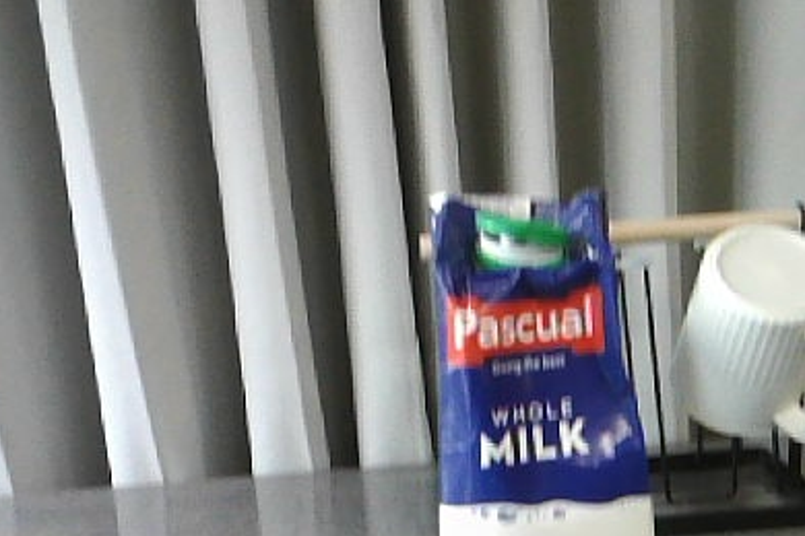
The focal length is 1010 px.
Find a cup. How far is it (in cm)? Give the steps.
Pixel: (754, 335)
Edges: (745, 435), (803, 235)
Apparent size = √((803 − 745)² + (435 − 235)²) = 208 px
Actual size ≈ 12.0 cm
Distance = focal length × actual size ÷ apparent size = 1010 × 12.0 ÷ 208 = 58.3 cm
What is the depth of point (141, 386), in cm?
75.7
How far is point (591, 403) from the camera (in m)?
0.322
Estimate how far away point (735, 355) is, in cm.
56.4
